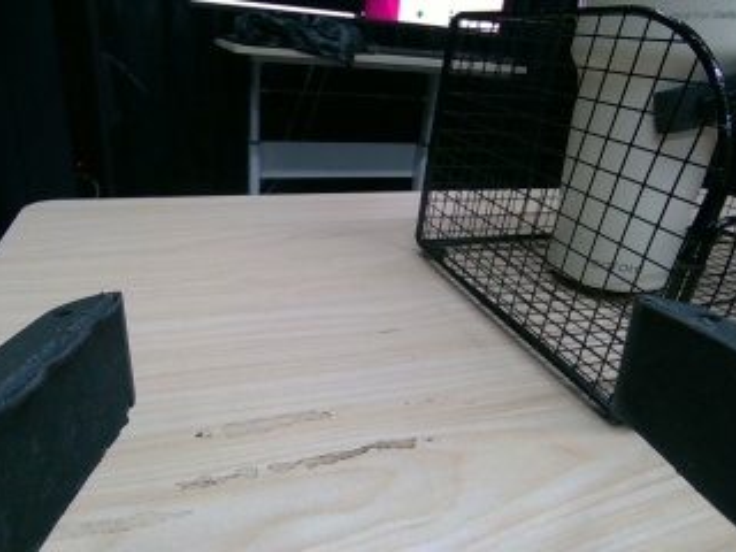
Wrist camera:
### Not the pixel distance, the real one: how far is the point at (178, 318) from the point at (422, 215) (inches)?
About 8.8 inches, straight-line.

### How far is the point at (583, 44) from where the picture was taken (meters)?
That's 0.331 meters.

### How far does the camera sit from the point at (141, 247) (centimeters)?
Its depth is about 38.0 centimeters.

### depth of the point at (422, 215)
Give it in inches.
Its depth is about 16.9 inches.

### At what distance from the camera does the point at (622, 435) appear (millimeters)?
Looks like 237 millimeters.

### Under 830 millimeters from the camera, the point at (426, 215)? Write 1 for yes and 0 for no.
1

